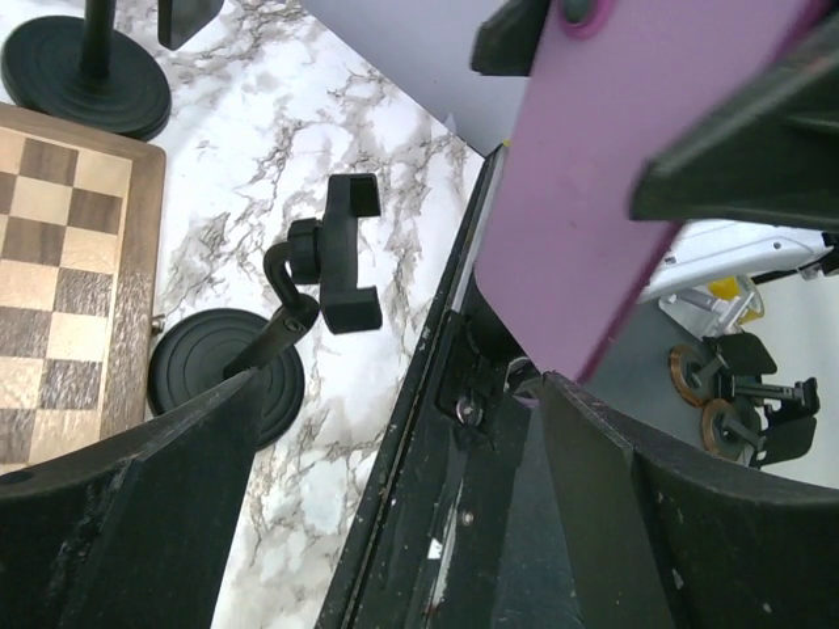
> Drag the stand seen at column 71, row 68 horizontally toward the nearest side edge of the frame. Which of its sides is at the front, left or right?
left
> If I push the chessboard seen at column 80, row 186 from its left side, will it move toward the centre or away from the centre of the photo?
toward the centre
